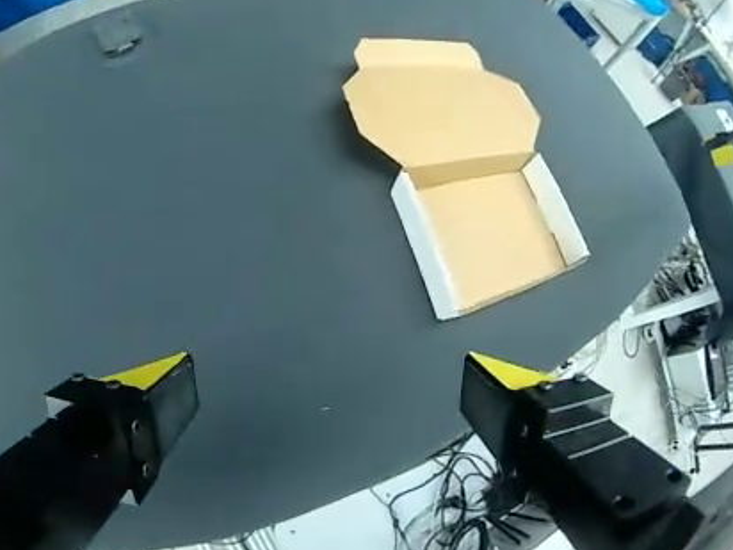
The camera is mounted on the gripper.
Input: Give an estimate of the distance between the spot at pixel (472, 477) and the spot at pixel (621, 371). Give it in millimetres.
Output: Around 891 mm, point to point.
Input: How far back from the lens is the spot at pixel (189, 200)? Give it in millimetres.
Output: It's roughly 330 mm from the lens.
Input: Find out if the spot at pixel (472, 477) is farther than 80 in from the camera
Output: nope
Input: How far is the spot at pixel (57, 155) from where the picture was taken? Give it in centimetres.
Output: Depth: 30.0 cm.
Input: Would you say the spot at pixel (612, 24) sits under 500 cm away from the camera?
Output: yep
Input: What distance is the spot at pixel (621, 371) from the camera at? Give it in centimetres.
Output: I'd estimate 133.5 cm.
